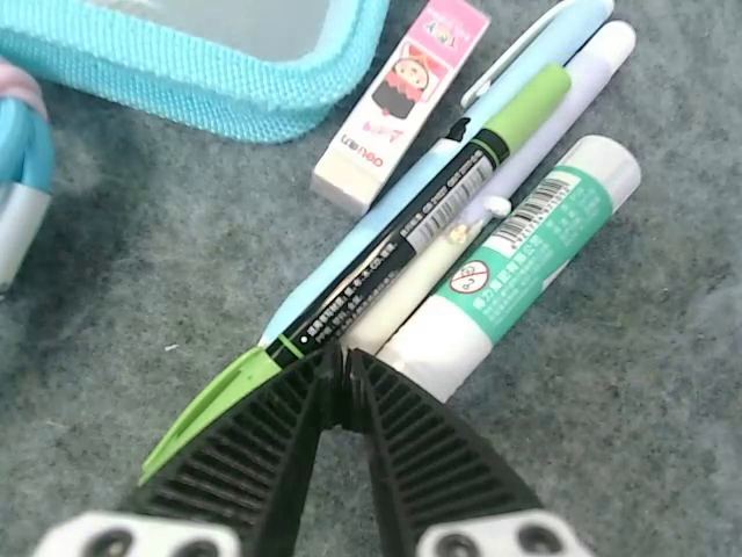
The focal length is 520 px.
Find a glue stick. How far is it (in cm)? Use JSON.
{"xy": [510, 267], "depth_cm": 12.6}
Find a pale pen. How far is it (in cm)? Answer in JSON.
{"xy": [593, 58], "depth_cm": 14.1}
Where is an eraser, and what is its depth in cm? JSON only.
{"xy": [400, 99], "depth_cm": 12.5}
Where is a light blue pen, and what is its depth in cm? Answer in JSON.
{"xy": [384, 219], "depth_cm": 12.7}
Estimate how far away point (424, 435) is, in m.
0.10
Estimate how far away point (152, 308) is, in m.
0.13
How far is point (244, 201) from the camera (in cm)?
13.3
